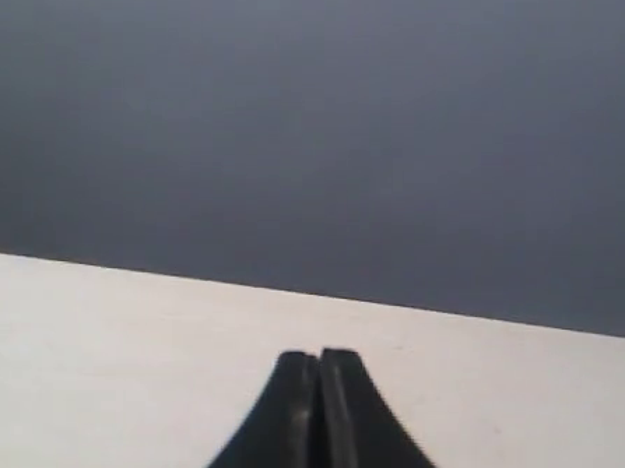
**Question:** I'd like the distance from the camera to the spot at (301, 326). I need it in cm.
**Answer:** 47.7

**Question:** Which of these is closer to the viewer: the spot at (171, 352) or the spot at (484, 194)?
**Answer:** spot at (171, 352)

**Question:** What's the depth of the spot at (2, 362) in this frame (cm)?
**Answer:** 43.8

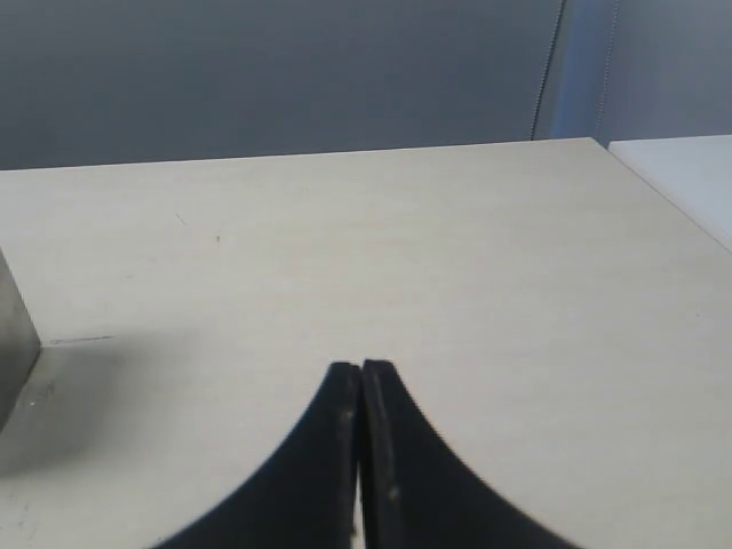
**Question:** I'd like the distance from the camera to the spot at (551, 392). I need it in cm.
**Answer:** 35.1

**Question:** Which of these is closer to the viewer: the spot at (178, 423) or the spot at (439, 116)?
**Answer:** spot at (178, 423)

**Question:** What's the depth of the spot at (526, 492) in this frame (cm)?
**Answer:** 29.4

